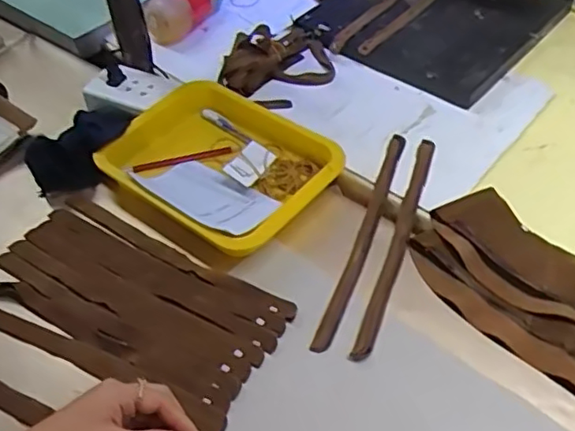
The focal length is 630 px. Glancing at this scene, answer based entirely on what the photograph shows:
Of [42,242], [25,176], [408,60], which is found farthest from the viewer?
[408,60]

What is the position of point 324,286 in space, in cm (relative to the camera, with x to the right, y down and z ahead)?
(3.8, 7.2, 64.0)

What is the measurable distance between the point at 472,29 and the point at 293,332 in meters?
0.525

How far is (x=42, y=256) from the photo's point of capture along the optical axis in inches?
26.59

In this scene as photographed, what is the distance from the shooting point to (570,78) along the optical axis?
836mm

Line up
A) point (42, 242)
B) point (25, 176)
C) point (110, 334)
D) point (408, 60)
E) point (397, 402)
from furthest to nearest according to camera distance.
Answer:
point (408, 60)
point (25, 176)
point (42, 242)
point (110, 334)
point (397, 402)

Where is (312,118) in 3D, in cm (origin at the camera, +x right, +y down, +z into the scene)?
(3.2, -12.5, 81.0)

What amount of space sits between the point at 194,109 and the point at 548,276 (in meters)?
0.460

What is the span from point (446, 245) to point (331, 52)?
0.362 meters

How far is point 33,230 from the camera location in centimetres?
69.9

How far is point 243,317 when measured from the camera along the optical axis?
615 millimetres

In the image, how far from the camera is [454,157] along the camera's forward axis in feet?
2.460

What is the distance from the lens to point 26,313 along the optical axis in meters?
0.634

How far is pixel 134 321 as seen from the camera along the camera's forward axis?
61.2cm

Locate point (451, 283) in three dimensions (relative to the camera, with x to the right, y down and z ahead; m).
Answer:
(0.166, 0.069, 0.638)

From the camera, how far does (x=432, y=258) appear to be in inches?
25.78

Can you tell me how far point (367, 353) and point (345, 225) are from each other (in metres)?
0.161

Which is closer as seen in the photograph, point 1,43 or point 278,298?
point 278,298

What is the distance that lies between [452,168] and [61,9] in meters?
0.690

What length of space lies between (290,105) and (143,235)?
10.54 inches

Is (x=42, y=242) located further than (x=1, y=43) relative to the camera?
No

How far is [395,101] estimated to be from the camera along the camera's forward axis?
818 mm

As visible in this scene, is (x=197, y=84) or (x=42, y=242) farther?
(x=197, y=84)
